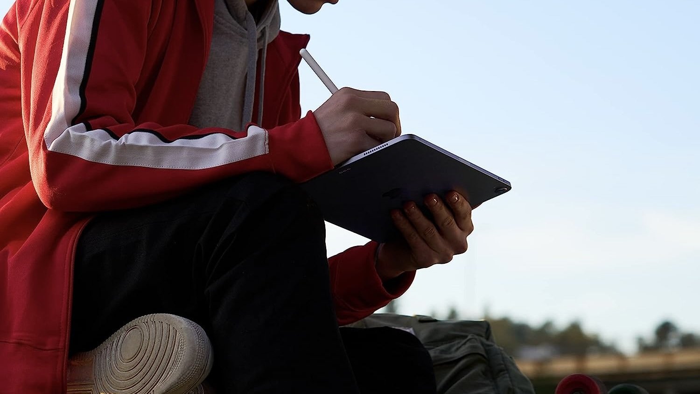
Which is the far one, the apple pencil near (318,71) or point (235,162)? apple pencil near (318,71)
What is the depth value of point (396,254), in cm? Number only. 149
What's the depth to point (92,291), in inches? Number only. 48
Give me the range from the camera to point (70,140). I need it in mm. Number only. 1242
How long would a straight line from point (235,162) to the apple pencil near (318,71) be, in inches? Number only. 12
